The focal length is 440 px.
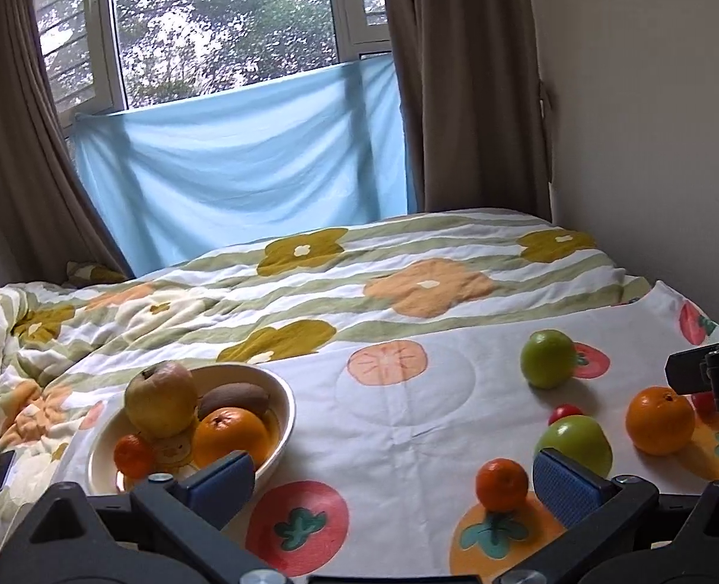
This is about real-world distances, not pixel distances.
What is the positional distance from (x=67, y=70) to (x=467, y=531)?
1.988 metres

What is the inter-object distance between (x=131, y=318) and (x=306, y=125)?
3.097 ft

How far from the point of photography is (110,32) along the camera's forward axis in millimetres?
1315

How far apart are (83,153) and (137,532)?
187.2 centimetres

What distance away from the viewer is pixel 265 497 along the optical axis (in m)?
0.302

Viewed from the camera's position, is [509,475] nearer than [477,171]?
Yes

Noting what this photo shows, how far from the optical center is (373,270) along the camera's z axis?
112.6 centimetres

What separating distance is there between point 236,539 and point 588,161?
1.388 meters

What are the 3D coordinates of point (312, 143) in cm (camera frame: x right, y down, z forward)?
(-18.1, -56.8, 161.3)

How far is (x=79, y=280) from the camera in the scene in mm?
1538

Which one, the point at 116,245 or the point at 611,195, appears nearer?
the point at 611,195

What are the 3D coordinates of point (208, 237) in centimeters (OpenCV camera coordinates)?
(-59.9, -22.8, 168.5)

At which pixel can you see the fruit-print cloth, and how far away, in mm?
[401,417], 364 mm

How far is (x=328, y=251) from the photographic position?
1270 millimetres

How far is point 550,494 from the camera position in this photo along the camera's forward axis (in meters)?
0.113

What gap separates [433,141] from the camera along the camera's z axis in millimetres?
1482

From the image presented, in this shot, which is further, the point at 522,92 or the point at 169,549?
the point at 522,92

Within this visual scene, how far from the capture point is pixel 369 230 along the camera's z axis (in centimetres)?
131.7
